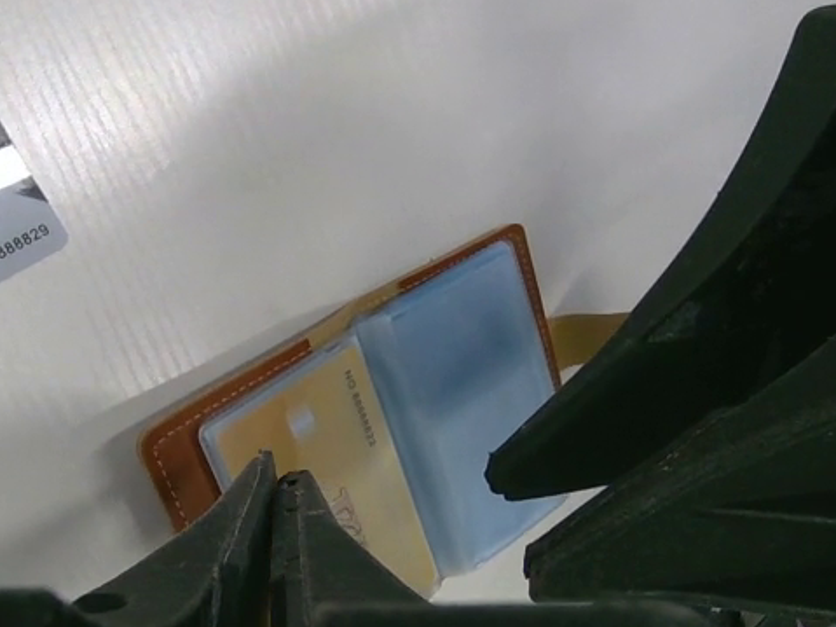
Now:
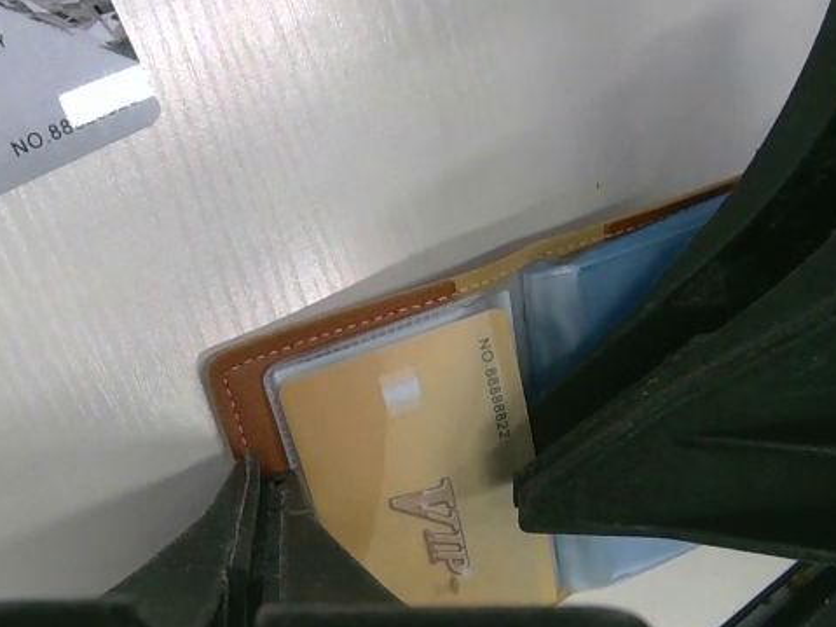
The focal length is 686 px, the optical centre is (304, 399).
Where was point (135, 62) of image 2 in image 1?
[44, 202]
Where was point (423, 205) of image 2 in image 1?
[287, 288]
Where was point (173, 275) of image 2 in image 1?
[87, 364]
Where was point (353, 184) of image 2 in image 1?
[228, 278]
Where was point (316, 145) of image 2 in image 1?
[196, 251]
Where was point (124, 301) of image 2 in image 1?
[48, 388]
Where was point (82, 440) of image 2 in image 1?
[21, 505]
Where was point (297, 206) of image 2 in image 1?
[184, 300]
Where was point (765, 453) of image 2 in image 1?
moved
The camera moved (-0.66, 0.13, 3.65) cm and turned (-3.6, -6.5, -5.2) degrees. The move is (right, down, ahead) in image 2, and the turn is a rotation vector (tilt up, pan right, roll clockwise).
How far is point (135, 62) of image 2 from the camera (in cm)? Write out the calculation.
Same point in image 1: (44, 202)
Lens distortion: small
With the camera's turn undone = (44, 202) rotated by (3.6, 6.5, 5.2) degrees = (145, 143)
Parallax in y = 143 − 62 = 81 px
Pixels from centre = 143 − 399 = -256 px
Depth = (focal length × move down − pixels from centre × move ahead) ÷ parallax = (686 × 0.13 − (-256) × 3.65) ÷ 81 = (89.18 − (-934.4)) ÷ 81 = 1023.58 ÷ 81 = 12.6 cm
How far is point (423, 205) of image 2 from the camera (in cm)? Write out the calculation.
Same point in image 1: (287, 288)
Lens distortion: small
With the camera's turn undone = (287, 288) rotated by (3.6, 6.5, 5.2) degrees = (377, 245)
Parallax in x = 377 − 423 = -46 px
Pixels from centre = 377 − 304 = 73 px
Depth = (focal length × move right − pixels from centre × move ahead) ÷ parallax = (686 × (-0.66) − 73 × 3.65) ÷ (-46) = (-452.76 − 266.45) ÷ (-46) = -719.21 ÷ (-46) = 15.6 cm
